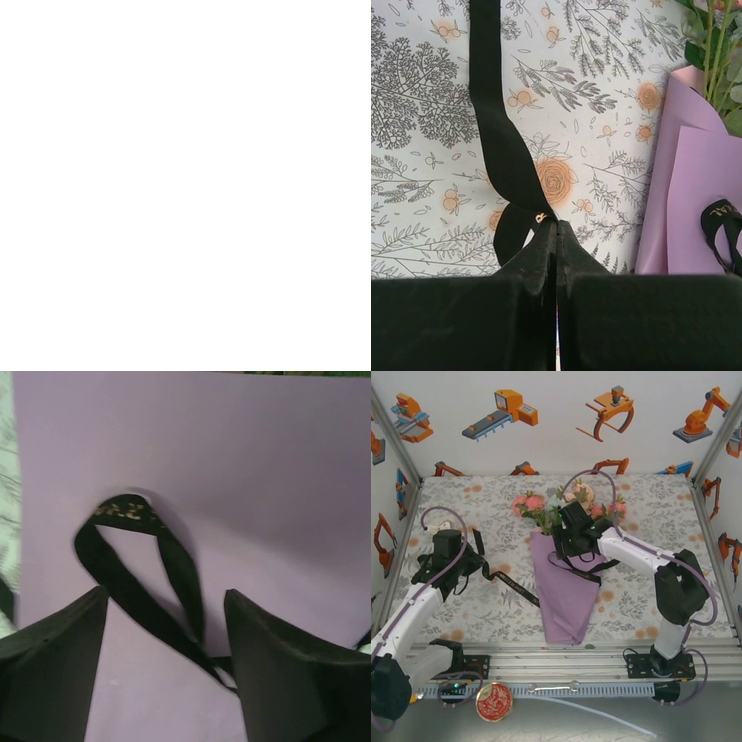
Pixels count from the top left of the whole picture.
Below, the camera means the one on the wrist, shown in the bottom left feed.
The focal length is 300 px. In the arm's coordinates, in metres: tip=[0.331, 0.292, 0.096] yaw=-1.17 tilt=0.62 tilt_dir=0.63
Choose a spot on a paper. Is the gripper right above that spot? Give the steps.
Paper: pixel (267, 487)
Going straight down, the gripper lands at: (177, 567)
Error right in the picture ≈ 0.048 m
Error up in the picture ≈ 0.050 m
Picture right, in the arm's axes = (cos(yaw), sin(yaw)) = (cos(-1.17), sin(-1.17)) = (0.390, -0.921)
Picture up, in the arm's axes = (-sin(yaw), cos(yaw)) = (0.921, 0.390)
Move = error right × picture right + error up × picture up = 0.048 × (0.390, -0.921) + 0.050 × (0.921, 0.390) = (0.065, -0.025) m
Target = tip + move = (0.331, 0.292) + (0.065, -0.025) = (0.396, 0.267) m
Distance to move = √(0.065² + (-0.025)²) = 0.070 m
Lined up (within 0.02 m)? 0.070 ≥ 0.02, so no
